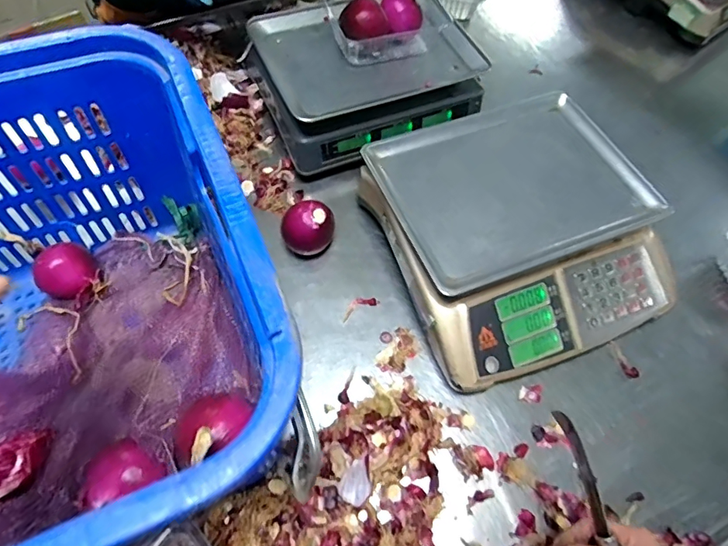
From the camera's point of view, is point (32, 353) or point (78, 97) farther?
point (32, 353)

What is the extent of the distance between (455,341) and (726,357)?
393 millimetres

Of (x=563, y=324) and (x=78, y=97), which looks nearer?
(x=78, y=97)

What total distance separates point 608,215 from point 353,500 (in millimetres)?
463

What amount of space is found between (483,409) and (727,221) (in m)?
0.587

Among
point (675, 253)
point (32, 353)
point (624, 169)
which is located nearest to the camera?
point (32, 353)

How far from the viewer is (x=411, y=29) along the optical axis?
71.7 centimetres

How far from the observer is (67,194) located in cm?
55.6

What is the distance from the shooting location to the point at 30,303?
1.989 ft

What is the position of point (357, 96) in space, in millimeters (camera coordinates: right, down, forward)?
(-10, -265, 717)

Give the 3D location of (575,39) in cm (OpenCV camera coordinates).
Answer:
(42.0, -46.4, 97.1)

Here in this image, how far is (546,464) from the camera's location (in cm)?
56.9

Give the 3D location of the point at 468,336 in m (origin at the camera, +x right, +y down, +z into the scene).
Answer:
(0.123, 0.075, 0.571)

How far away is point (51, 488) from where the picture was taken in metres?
0.493

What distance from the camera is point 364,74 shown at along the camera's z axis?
2.381 ft

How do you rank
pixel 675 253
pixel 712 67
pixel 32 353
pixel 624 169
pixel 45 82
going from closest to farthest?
pixel 45 82
pixel 32 353
pixel 624 169
pixel 675 253
pixel 712 67

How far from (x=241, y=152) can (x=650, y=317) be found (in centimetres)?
63.0

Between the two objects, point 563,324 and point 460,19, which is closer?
point 563,324

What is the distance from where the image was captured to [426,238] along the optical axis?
1.900 feet

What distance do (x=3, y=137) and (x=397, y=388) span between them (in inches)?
20.17

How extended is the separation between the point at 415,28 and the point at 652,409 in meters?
0.617

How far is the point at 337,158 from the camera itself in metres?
0.705

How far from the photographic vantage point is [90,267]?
1.933 ft
